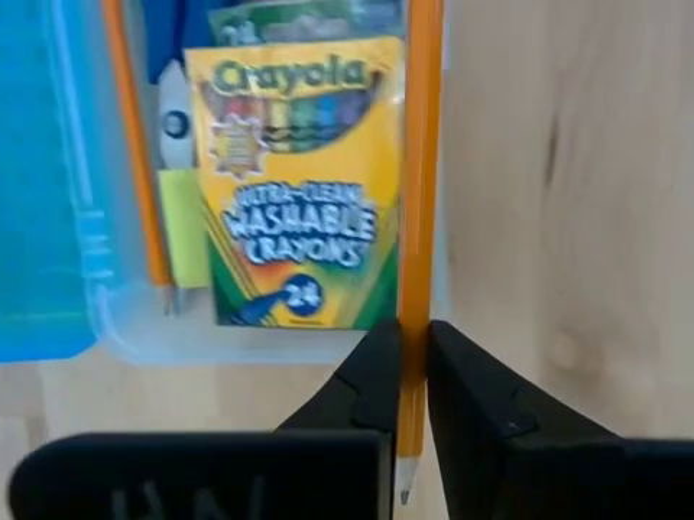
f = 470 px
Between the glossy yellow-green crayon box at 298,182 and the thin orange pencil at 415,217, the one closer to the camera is the thin orange pencil.
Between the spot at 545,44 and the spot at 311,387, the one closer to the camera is the spot at 545,44.
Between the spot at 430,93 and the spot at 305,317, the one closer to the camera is the spot at 430,93.
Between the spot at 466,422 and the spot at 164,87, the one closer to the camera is the spot at 466,422.
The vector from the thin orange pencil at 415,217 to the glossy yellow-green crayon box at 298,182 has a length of 65 millimeters.
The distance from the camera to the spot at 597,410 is 184 millimeters.
